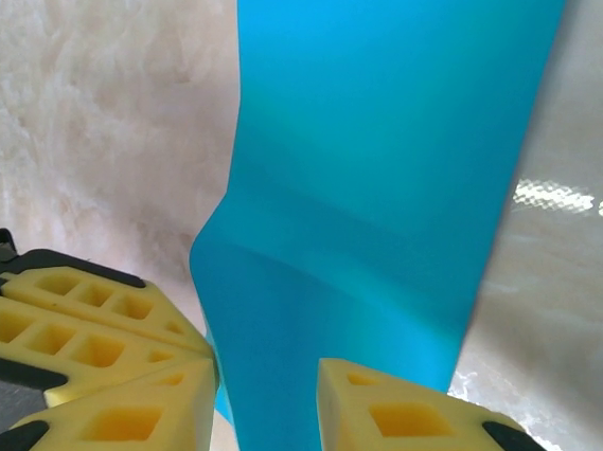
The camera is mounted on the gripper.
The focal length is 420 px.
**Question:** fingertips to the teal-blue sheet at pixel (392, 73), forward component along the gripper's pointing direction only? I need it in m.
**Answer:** 0.048 metres

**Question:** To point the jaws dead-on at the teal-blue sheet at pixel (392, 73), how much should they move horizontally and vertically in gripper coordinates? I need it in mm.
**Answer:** 34 millimetres to the right; 60 millimetres up

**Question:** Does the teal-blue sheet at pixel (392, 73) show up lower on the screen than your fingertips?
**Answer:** no

